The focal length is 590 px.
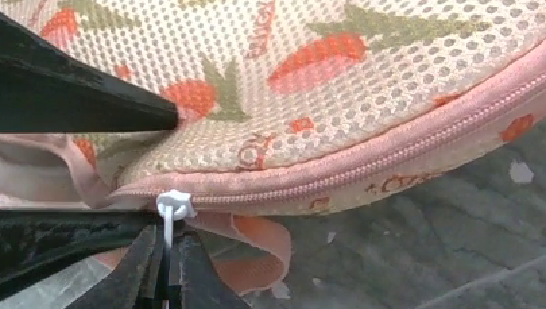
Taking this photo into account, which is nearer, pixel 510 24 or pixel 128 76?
pixel 510 24

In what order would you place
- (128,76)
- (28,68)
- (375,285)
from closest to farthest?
(28,68), (128,76), (375,285)

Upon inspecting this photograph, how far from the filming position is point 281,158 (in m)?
0.133

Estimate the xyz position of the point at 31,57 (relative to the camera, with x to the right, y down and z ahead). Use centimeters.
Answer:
(-5.5, -2.2, 12.8)

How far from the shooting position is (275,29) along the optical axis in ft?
0.545

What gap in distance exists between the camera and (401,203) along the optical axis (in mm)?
220

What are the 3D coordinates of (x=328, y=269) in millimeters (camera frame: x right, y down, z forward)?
(20, 43, 225)

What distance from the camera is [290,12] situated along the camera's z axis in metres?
0.167

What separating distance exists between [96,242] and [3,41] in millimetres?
51

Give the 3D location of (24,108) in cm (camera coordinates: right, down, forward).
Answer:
(-6.4, -1.2, 14.5)

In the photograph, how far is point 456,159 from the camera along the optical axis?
0.445 ft

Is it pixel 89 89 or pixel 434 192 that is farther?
pixel 434 192

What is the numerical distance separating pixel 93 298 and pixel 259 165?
0.054 m

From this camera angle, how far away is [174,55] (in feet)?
0.580

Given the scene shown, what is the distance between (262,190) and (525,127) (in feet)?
0.198

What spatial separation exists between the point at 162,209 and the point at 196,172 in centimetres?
1.2

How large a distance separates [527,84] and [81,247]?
0.338ft

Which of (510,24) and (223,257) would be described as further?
(223,257)

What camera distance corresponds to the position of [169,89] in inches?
6.69

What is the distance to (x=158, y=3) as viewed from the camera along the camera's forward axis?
0.194 metres

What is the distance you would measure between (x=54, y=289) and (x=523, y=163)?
21.9cm

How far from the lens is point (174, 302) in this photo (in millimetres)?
94

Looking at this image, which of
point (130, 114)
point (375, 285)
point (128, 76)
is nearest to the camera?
point (130, 114)
